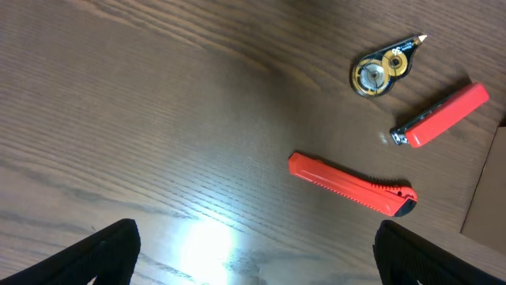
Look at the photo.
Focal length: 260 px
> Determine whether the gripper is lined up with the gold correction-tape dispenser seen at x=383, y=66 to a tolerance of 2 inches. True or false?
false
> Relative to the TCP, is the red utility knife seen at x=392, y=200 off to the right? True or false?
true
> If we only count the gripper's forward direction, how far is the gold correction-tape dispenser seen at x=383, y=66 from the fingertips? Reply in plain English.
The forward offset of the gold correction-tape dispenser seen at x=383, y=66 from the gripper's fingertips along the gripper's axis is 216 millimetres.
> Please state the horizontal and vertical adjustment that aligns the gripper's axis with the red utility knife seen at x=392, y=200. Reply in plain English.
In the tool frame, pointing the fingers straight at the red utility knife seen at x=392, y=200 calls for a shift of 152 millimetres right and 108 millimetres down.
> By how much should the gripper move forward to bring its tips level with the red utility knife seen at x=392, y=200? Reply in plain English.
The fingertips would draw level with the red utility knife seen at x=392, y=200 after a forward move of 154 millimetres.
